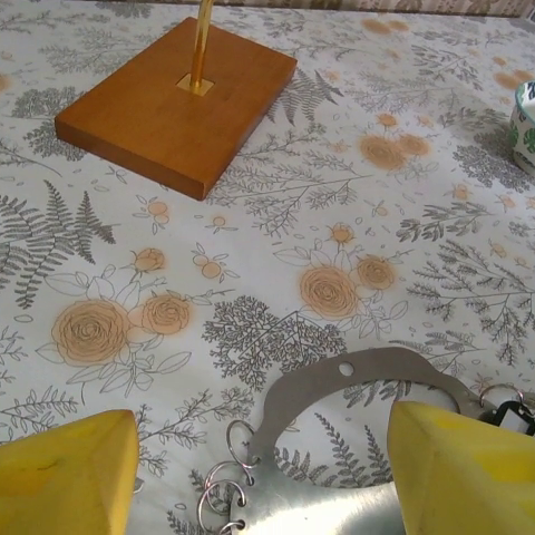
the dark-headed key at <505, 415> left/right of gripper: right
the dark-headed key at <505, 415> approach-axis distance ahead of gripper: 11.2 cm
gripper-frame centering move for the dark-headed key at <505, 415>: 13.8 cm right, 10.7 cm down
